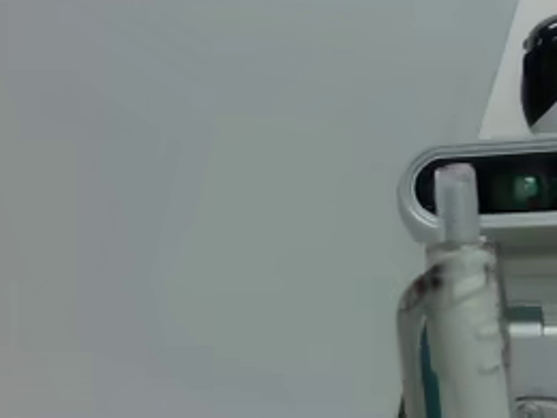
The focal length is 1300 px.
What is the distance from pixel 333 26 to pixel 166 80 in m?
0.098

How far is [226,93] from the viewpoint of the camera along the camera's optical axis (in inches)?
28.88

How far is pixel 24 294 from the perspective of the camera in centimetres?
74.0

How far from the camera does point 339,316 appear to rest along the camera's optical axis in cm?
73.6

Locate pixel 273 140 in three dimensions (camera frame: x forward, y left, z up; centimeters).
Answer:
(73.4, 0.3, 3.9)

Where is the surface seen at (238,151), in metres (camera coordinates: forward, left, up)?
(0.734, 0.022, 0.033)

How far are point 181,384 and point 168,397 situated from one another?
0.035 feet

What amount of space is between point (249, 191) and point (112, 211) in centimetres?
7.9

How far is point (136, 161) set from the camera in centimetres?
73.6

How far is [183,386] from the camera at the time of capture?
73.9 centimetres

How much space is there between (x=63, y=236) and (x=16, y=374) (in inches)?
3.32

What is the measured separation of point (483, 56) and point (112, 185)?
21.9 cm

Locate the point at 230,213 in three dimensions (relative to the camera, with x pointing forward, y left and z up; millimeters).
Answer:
(735, 27, -2)

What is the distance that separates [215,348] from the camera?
738 millimetres

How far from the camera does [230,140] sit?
734 millimetres

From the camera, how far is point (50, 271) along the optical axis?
739 mm

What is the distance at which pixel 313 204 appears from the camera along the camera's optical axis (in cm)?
73.5

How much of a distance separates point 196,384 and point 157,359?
0.026 m
